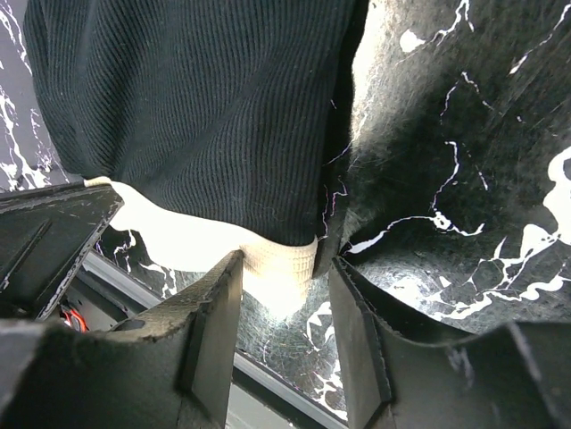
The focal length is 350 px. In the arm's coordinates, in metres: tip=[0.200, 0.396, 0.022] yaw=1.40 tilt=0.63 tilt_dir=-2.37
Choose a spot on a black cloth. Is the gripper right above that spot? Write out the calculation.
Black cloth: at (194, 102)
Going straight down, the gripper lands at: (284, 263)
Gap right in the image ~ -0.040 m
Gap up in the image ~ 0.063 m
Image right, in the arm's axes = (cos(yaw), sin(yaw)) = (cos(1.40), sin(1.40)) = (0.170, 0.985)
Image up, in the arm's axes = (-sin(yaw), cos(yaw)) = (-0.985, 0.170)
Move = gap right * image right + gap up * image up = -0.040 * (0.170, 0.985) + 0.063 * (-0.985, 0.170) = (-0.069, -0.029) m
Goal = tip + move = (0.200, 0.396) + (-0.069, -0.029) = (0.131, 0.367) m
Length of the move = sqrt((-0.069)**2 + (-0.029)**2) = 0.075 m
Lined up (within 0.02 m)? 0.075 >= 0.02, so no
